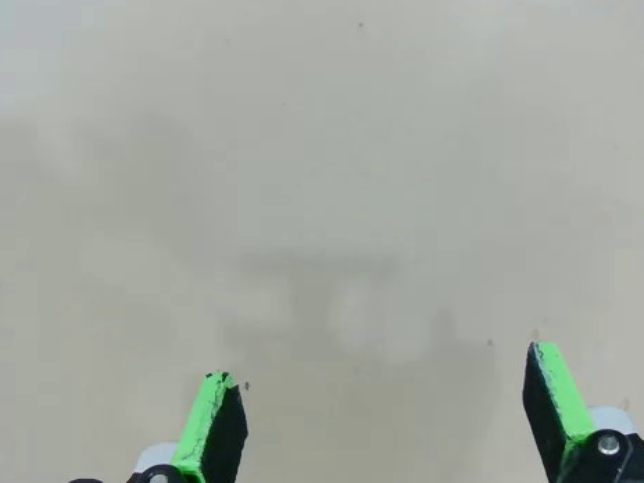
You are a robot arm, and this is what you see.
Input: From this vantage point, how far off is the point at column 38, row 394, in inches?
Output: 9.4 inches
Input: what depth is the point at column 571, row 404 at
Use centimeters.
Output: 9.7 centimeters
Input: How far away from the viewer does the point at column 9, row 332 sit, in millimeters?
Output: 243 millimeters
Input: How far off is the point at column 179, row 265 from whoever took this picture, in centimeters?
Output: 25.3 centimeters
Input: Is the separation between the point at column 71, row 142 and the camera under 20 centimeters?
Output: no
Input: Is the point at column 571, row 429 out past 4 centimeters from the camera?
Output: yes
